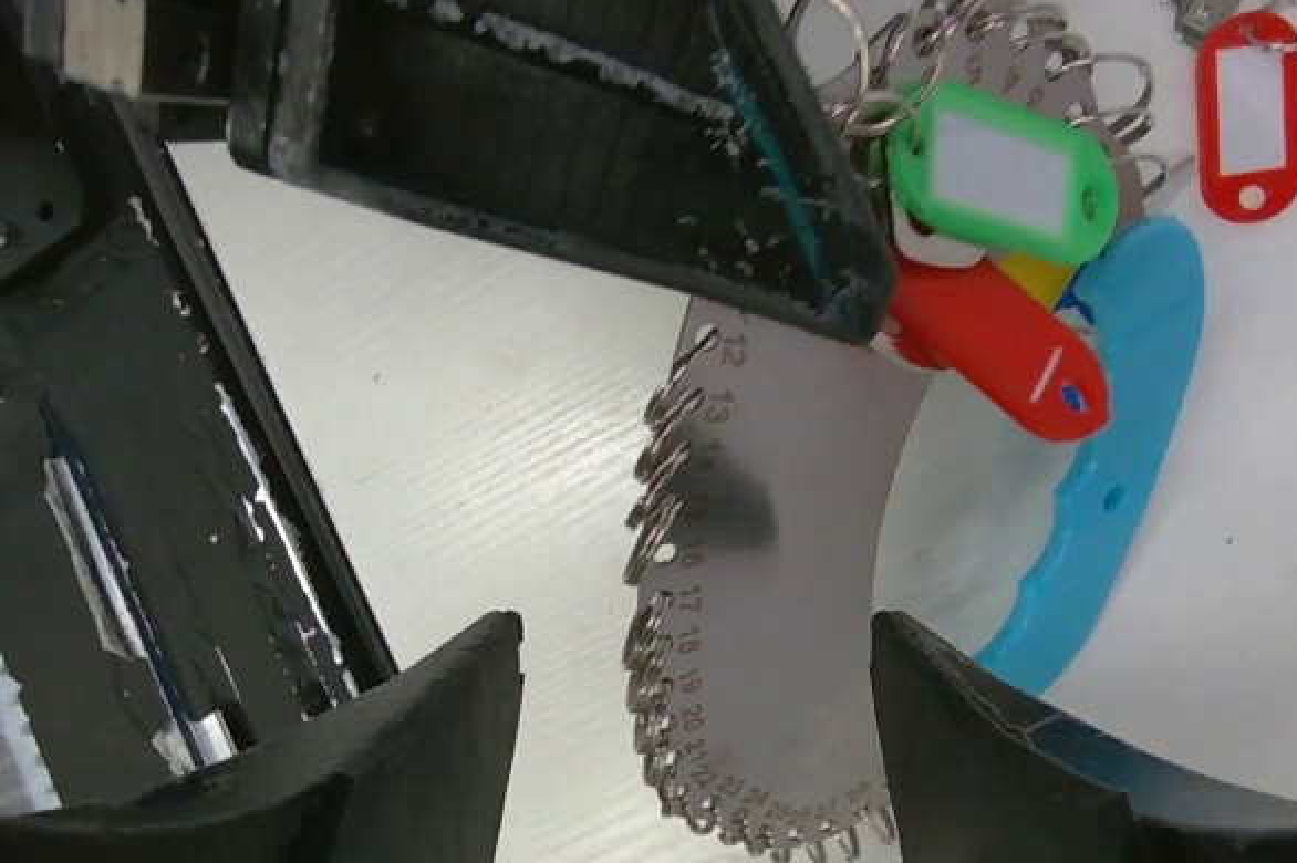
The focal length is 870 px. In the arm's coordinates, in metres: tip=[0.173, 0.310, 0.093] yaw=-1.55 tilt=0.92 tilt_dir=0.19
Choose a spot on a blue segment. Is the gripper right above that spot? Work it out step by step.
Blue segment: pixel (1143, 288)
Where the gripper would land: (704, 624)
Gap right in the image ≈ 0.080 m
Gap up in the image ≈ 0.063 m
Image right, in the arm's axes = (cos(yaw), sin(yaw)) = (cos(-1.55), sin(-1.55)) = (0.021, -1.000)
Image up, in the arm's axes = (-sin(yaw), cos(yaw)) = (1.000, 0.021)
Move = gap right * image right + gap up * image up = 0.080 * (0.021, -1.000) + 0.063 * (1.000, 0.021) = (0.065, -0.079) m
Goal = tip + move = (0.173, 0.310) + (0.065, -0.079) = (0.238, 0.231) m
Distance to move = sqrt(0.065^2 + (-0.079)^2) = 0.102 m
Lined up (within 0.02 m)? 0.102 >= 0.02, so no
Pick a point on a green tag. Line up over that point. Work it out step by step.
Green tag: pixel (997, 173)
Where the gripper would land: (704, 624)
Gap right in the image ≈ 0.048 m
Gap up in the image ≈ 0.070 m
Image right, in the arm's axes = (cos(yaw), sin(yaw)) = (cos(-1.55), sin(-1.55)) = (0.021, -1.000)
Image up, in the arm's axes = (-sin(yaw), cos(yaw)) = (1.000, 0.021)
Move = gap right * image right + gap up * image up = 0.048 * (0.021, -1.000) + 0.070 * (1.000, 0.021) = (0.071, -0.047) m
Goal = tip + move = (0.173, 0.310) + (0.071, -0.047) = (0.244, 0.263) m
Distance to move = sqrt(0.071^2 + (-0.047)^2) = 0.085 m
Already lined up (within 0.02 m)? 0.085 >= 0.02, so no
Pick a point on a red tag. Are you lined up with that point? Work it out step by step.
Red tag: pixel (1251, 82)
Where the gripper would land: (704, 624)
Gap right in the image ≈ 0.118 m
Gap up in the image ≈ 0.124 m
Image right, in the arm's axes = (cos(yaw), sin(yaw)) = (cos(-1.55), sin(-1.55)) = (0.021, -1.000)
Image up, in the arm's axes = (-sin(yaw), cos(yaw)) = (1.000, 0.021)
Move = gap right * image right + gap up * image up = 0.118 * (0.021, -1.000) + 0.124 * (1.000, 0.021) = (0.126, -0.115) m
Goal = tip + move = (0.173, 0.310) + (0.126, -0.115) = (0.299, 0.195) m
Distance to move = sqrt(0.126^2 + (-0.115)^2) = 0.171 m
Lined up (within 0.02 m)? 0.171 >= 0.02, so no
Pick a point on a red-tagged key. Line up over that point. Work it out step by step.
Red-tagged key: pixel (970, 321)
Where the gripper would land: (704, 624)
Gap right in the image ≈ 0.045 m
Gap up in the image ≈ 0.048 m
Image right, in the arm's axes = (cos(yaw), sin(yaw)) = (cos(-1.55), sin(-1.55)) = (0.021, -1.000)
Image up, in the arm's axes = (-sin(yaw), cos(yaw)) = (1.000, 0.021)
Move = gap right * image right + gap up * image up = 0.045 * (0.021, -1.000) + 0.048 * (1.000, 0.021) = (0.049, -0.044) m
Goal = tip + move = (0.173, 0.310) + (0.049, -0.044) = (0.222, 0.266) m
Distance to move = sqrt(0.049^2 + (-0.044)^2) = 0.066 m
Already lined up (within 0.02 m)? 0.066 >= 0.02, so no
